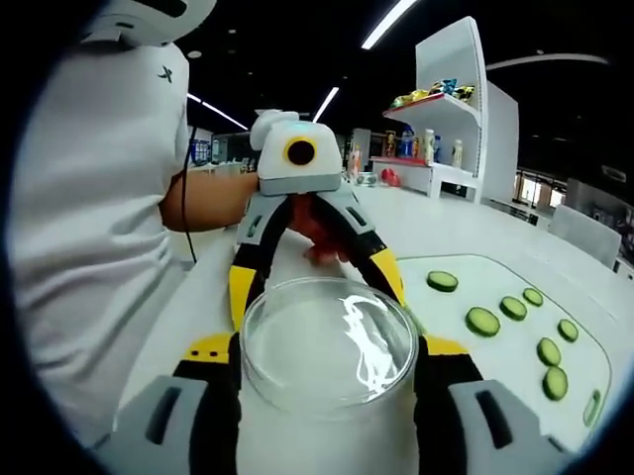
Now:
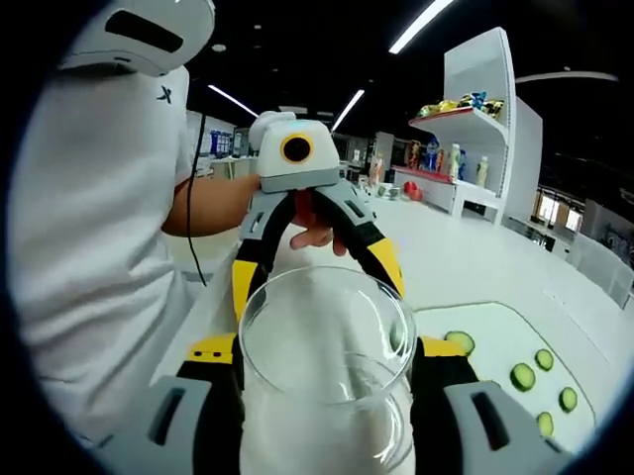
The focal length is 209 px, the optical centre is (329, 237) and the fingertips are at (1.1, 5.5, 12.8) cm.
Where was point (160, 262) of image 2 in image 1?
[154, 236]
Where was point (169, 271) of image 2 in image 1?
[164, 248]
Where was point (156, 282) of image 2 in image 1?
[151, 255]
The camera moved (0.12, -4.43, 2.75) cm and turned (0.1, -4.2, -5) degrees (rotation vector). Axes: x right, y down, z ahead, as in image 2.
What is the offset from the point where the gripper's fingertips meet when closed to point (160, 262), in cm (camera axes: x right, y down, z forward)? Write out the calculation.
Match in image 1: (154, 236)
Lens distortion: too large to triangulate
Depth by eye ≈ 17.0 cm
Right of the camera ≈ -18.1 cm
Down from the camera ≈ 2.7 cm
Offset = (right, down, depth) − fingertips = (-18.1, 2.7, 17.0) − (1.1, 5.5, 12.8) = (-19.2, -2.8, 4.2) cm
If I closed now, would that point be between the fingertips? no
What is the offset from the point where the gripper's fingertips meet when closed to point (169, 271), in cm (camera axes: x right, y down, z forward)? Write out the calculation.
Match in image 1: (164, 248)
Lens distortion: too large to triangulate
Depth by eye ≈ 18.6 cm
Right of the camera ≈ -18.3 cm
Down from the camera ≈ 3.9 cm
Offset = (right, down, depth) − fingertips = (-18.3, 3.9, 18.6) − (1.1, 5.5, 12.8) = (-19.4, -1.6, 5.8) cm
If I closed now, would that point be between the fingertips? no
